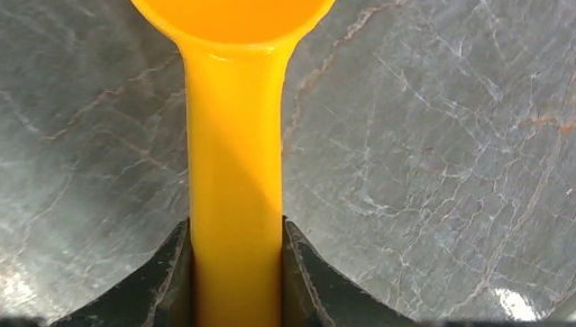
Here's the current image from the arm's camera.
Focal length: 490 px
How much further from the camera does pixel x=302, y=224 appear to be than pixel x=213, y=24? A rough figure will do.

~3 inches.

Please give distance of pixel x=385, y=50 from pixel x=374, y=324. A rough figure will do.

~5 inches.

Say whether pixel x=400, y=98 sits closer to the lens than pixel x=305, y=273 does.

No.

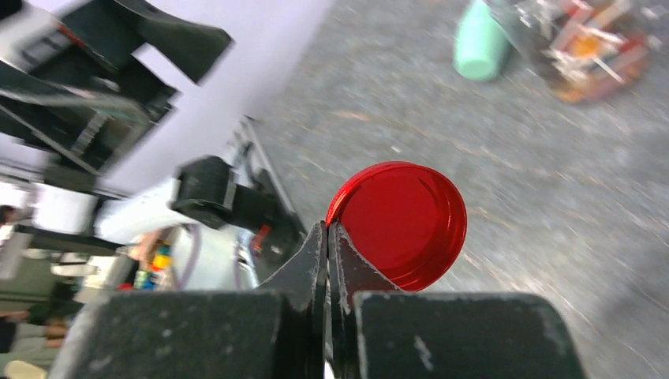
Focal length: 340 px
How much further from the camera does pixel x=619, y=283 appear to be than pixel x=308, y=275? A rough figure will do.

~5 inches.

Please give distance of pixel x=575, y=299 from pixel x=264, y=200. A rough figure will do.

~16 inches.

Say whether pixel x=204, y=268 sits closer to the lens than pixel x=575, y=299 does.

No.

